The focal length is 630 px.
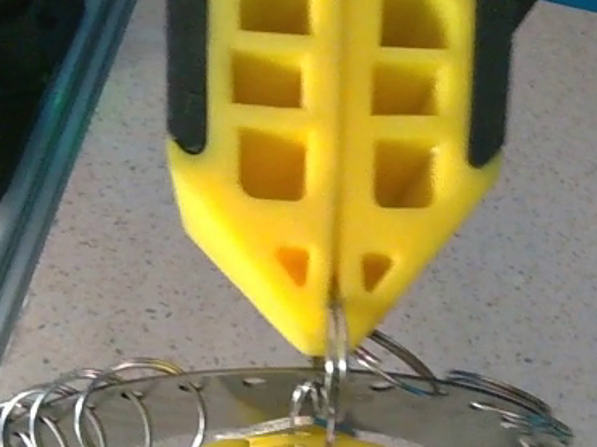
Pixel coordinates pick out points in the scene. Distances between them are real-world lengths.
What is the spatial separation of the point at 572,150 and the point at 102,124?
0.359 m

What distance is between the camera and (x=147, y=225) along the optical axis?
1.265ft

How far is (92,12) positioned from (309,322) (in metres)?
0.463

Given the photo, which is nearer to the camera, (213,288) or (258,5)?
(258,5)

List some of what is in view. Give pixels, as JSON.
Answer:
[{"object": "keyring", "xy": [444, 410]}]

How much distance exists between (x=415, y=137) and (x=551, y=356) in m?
0.338

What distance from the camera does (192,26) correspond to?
0.300ft

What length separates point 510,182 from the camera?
0.469 metres

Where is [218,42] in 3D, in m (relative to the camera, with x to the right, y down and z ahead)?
(-0.012, -0.026, 0.091)

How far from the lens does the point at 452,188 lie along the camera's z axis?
0.316ft

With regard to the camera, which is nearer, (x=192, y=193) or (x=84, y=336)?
(x=192, y=193)

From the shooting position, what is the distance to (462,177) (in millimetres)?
96

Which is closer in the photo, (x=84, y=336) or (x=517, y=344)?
(x=84, y=336)

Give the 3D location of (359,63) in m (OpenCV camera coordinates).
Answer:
(0.009, -0.024, 0.094)

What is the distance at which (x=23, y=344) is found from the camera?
1.074ft

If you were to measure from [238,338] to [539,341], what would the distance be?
18.8cm

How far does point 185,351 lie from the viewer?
344 mm

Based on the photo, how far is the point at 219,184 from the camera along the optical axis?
9.2 centimetres
